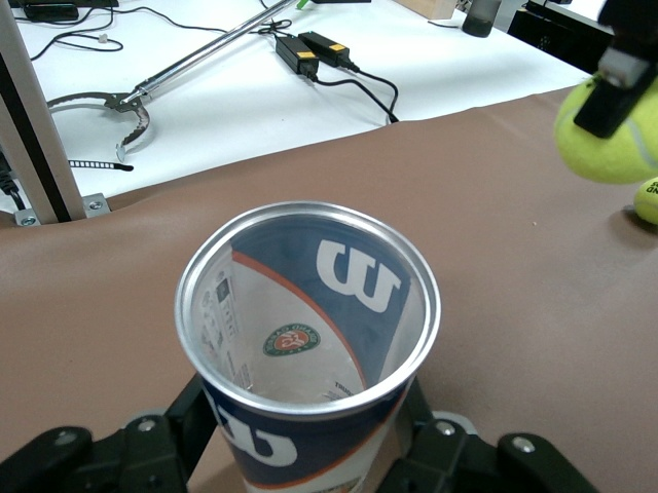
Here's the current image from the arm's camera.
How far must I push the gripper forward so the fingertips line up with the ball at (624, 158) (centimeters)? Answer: 7.3 cm
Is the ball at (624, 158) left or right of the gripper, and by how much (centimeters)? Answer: right 17.8 cm
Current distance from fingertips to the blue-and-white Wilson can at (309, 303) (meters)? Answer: 0.041 m
